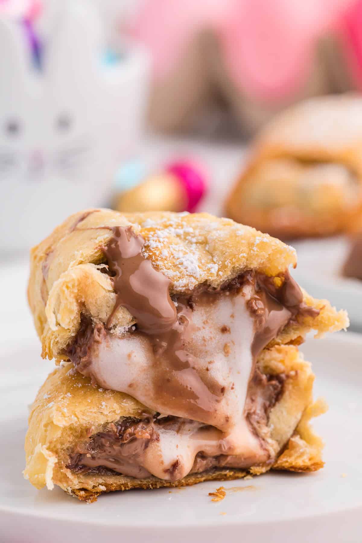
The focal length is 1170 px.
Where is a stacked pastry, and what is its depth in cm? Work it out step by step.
Position in the image: (170, 354)
Edges: (42, 354), (345, 326)
Span in the image = √((345 − 42)² + (354 − 326)²) = 304 px
Real span ≈ 7.5 cm
Depth = focal length × real span / span in the image = 1170 × 7.5 / 304 = 28.9 cm
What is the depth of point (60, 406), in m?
0.280
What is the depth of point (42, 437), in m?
0.280
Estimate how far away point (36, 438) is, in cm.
28.1
